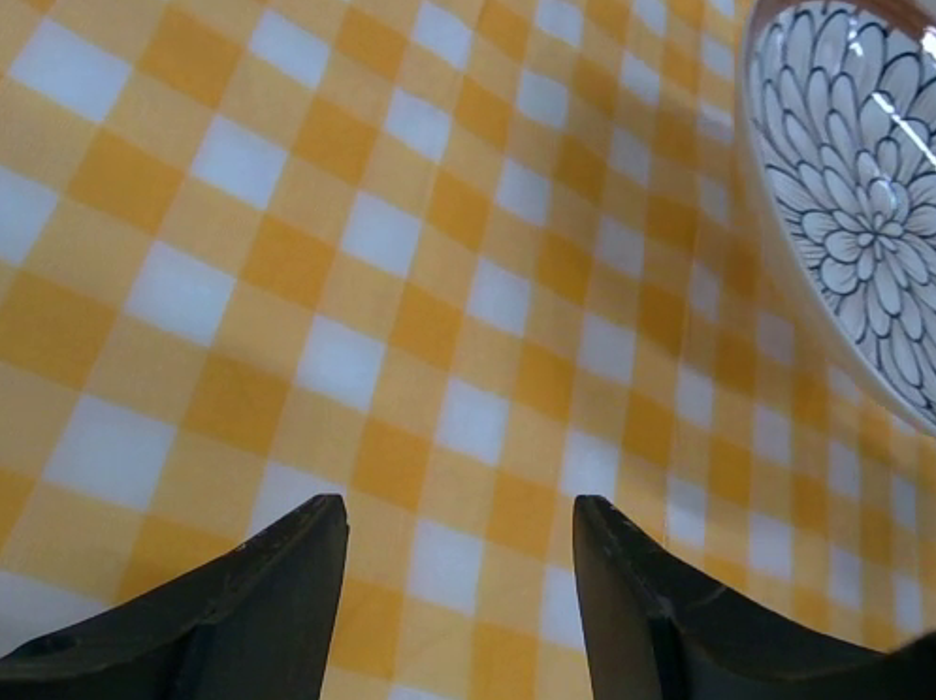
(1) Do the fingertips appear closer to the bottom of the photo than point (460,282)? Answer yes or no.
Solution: Yes.
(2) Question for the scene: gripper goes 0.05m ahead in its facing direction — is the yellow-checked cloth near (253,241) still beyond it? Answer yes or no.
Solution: Yes.
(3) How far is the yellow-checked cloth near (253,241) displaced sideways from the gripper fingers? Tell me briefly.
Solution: From here, 0.069m left.
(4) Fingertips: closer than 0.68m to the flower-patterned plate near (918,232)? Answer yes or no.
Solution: Yes.
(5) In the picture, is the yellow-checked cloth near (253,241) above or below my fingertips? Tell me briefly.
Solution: In the picture, the yellow-checked cloth near (253,241) is above the fingertips.
